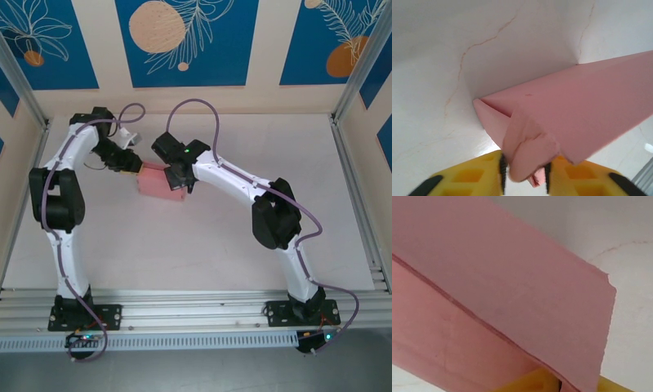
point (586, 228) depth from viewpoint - 18.9 centimetres
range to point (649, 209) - 18.7 centimetres
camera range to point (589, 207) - 18.8 centimetres
